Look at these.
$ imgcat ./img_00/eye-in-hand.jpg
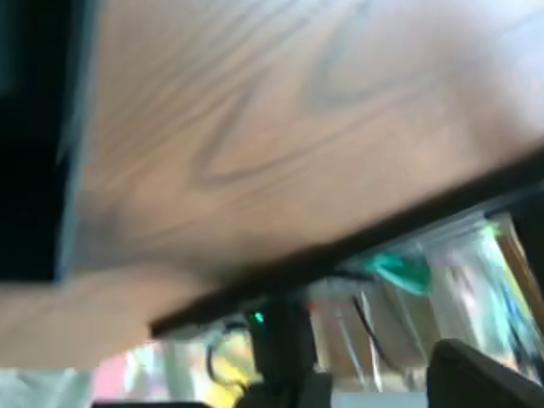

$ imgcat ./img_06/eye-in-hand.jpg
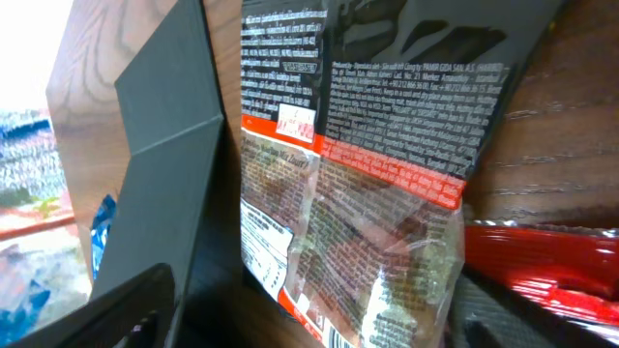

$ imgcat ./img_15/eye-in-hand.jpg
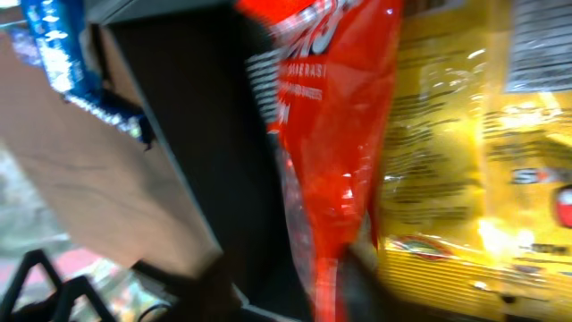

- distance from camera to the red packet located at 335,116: 9.4 cm
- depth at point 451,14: 9.2 cm
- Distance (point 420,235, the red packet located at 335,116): 7.8 cm
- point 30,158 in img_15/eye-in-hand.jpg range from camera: 57.3 cm
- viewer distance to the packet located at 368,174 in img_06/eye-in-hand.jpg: 9.1 cm
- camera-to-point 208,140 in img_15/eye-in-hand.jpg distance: 17.2 cm
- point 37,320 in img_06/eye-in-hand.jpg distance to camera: 99.2 cm
